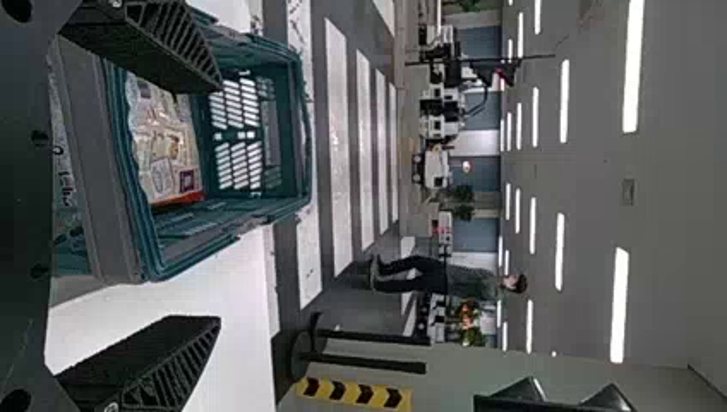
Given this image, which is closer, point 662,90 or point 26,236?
point 26,236

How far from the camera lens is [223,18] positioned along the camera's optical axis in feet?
1.965

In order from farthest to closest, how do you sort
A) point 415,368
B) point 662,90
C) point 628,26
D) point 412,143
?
point 412,143, point 628,26, point 662,90, point 415,368

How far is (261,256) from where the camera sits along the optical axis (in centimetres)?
70.0

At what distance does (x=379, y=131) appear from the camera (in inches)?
201.83

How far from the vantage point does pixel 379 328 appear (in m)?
5.241

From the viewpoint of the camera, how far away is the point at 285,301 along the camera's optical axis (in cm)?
244.3

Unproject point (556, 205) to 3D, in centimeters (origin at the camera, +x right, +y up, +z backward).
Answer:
(326.1, -1.5, -626.6)

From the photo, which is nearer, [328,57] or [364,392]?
[364,392]

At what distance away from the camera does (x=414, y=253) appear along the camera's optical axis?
29.416ft

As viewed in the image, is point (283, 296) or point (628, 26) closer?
point (283, 296)

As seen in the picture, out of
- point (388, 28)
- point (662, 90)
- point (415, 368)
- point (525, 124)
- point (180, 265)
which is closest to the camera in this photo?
point (180, 265)

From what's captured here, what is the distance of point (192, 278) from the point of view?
0.521 m

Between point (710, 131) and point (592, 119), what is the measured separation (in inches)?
91.48

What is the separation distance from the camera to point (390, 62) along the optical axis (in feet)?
19.112

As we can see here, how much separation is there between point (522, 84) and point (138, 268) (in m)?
10.761

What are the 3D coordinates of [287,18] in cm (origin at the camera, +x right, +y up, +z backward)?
(-50.3, 122.6, -243.5)

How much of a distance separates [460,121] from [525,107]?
161.4cm

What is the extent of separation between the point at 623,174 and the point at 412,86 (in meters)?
3.742

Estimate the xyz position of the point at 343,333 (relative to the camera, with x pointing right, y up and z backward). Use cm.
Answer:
(-15.4, -100.7, -288.5)

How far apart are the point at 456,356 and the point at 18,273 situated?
313.0cm

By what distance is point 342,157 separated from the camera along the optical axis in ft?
11.633

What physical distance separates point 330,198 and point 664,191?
8.943ft
